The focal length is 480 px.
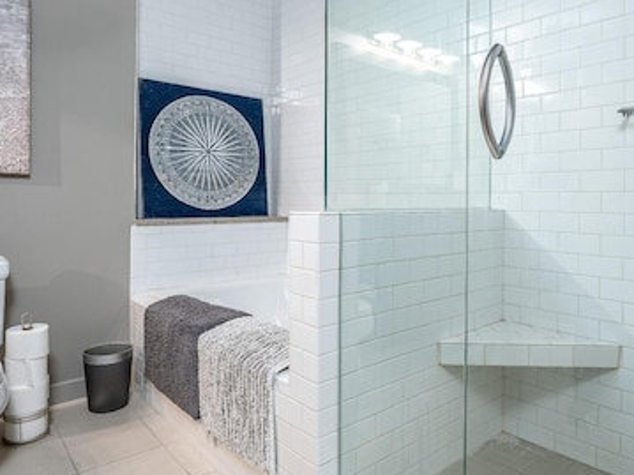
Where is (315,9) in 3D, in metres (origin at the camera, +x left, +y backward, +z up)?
(0.00, -3.10, 1.52)

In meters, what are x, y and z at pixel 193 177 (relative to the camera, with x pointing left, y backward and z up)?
(0.76, -3.06, 0.39)

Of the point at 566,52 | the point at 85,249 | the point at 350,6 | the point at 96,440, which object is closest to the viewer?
the point at 350,6

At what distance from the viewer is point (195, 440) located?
2.14 meters

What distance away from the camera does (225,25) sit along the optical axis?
10.6ft

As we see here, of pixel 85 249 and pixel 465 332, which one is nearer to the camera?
pixel 465 332

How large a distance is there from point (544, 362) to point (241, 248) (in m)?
1.99

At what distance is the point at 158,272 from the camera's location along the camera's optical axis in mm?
2884

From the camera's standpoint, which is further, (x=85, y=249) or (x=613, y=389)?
(x=85, y=249)

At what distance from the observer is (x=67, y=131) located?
2554mm

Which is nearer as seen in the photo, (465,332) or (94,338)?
(465,332)

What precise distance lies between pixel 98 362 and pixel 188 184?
1.12 meters

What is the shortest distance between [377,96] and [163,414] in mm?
1815

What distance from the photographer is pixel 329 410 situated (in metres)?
1.48

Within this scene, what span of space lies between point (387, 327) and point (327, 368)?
0.87 feet

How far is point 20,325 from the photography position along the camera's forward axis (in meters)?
2.47

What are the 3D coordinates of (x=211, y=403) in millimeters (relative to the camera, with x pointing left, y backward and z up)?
(389, -1905, -621)

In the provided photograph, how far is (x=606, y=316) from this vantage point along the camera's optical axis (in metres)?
1.82

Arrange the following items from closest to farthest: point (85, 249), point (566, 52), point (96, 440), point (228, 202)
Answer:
point (566, 52) < point (96, 440) < point (85, 249) < point (228, 202)

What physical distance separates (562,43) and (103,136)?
2.33m

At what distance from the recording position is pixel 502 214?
6.92ft

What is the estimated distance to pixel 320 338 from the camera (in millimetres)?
1441

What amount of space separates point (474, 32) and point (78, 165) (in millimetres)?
2075
